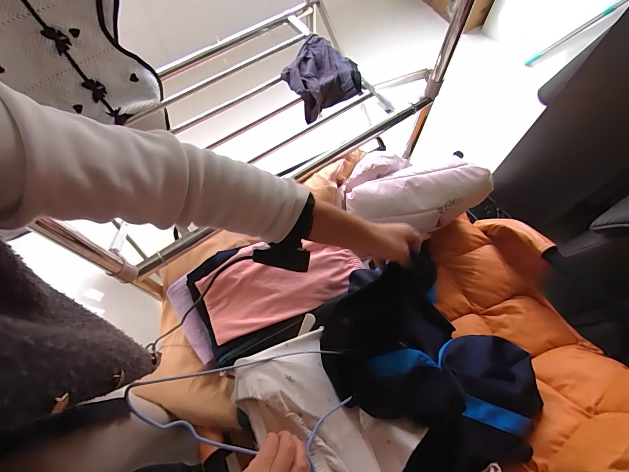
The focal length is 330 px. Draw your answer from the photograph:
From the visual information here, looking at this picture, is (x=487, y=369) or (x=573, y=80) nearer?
(x=487, y=369)

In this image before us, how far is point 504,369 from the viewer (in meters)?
0.680

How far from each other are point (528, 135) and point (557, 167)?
0.467ft

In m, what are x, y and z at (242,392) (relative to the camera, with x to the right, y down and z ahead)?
(-0.090, 0.196, 0.408)

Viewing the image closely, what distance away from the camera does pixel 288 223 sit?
0.362m

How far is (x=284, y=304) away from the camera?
661mm

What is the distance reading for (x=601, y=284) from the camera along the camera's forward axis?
95.6 centimetres

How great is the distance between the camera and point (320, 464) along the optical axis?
39.2 cm

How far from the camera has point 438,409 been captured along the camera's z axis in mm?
524

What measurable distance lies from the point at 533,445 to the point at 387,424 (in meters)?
0.349

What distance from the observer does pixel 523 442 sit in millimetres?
613

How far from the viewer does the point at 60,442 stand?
406 mm

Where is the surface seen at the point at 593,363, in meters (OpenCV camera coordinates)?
(0.598, 0.274, 0.698)

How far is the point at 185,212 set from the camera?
0.315 meters

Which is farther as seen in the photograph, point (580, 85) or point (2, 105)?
point (580, 85)

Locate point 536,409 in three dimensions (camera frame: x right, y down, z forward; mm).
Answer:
(441, 345, 647)

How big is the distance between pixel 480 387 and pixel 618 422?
0.688 feet

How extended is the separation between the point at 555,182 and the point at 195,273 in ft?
3.959

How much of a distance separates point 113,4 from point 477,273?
1.184 metres

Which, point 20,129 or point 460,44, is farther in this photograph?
point 460,44

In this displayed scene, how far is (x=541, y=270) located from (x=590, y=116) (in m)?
0.474

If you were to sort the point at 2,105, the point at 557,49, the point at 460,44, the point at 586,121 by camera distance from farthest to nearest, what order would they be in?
the point at 460,44
the point at 557,49
the point at 586,121
the point at 2,105

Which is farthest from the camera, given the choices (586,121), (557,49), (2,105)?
(557,49)
